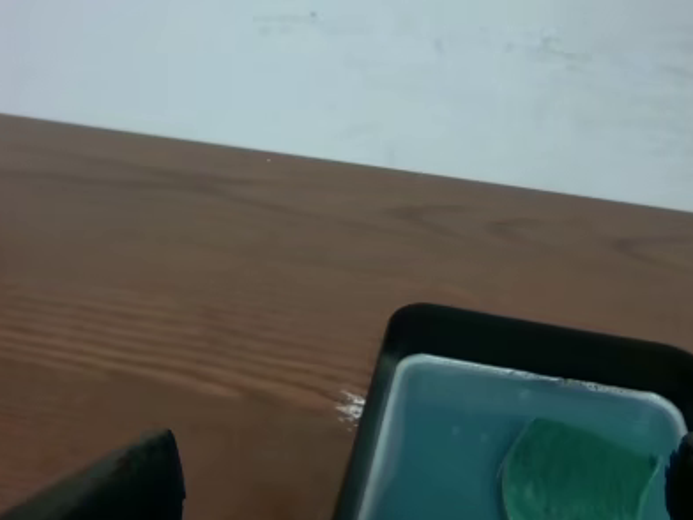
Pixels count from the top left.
<question>Given point (386, 292) and point (46, 503), return the one closer to the camera.</question>
<answer>In this photo, of point (386, 292) and point (46, 503), the one closer to the camera is point (46, 503).</answer>
<question>Which is closer to where the photo was taken from, point (78, 308) or point (550, 211)?</question>
<answer>Of point (78, 308) and point (550, 211), the shallower in depth is point (78, 308).</answer>
<question>Let me know the depth of point (266, 466). (Unit: centimetres)</question>
<answer>The camera is separated from point (266, 466) by 29.0 cm.</answer>
<question>Could you tell me how far apart point (46, 503) and point (59, 13) really are in centimetres?</question>
<answer>The 3D distance between point (46, 503) and point (59, 13) comes to 64.5 cm.</answer>
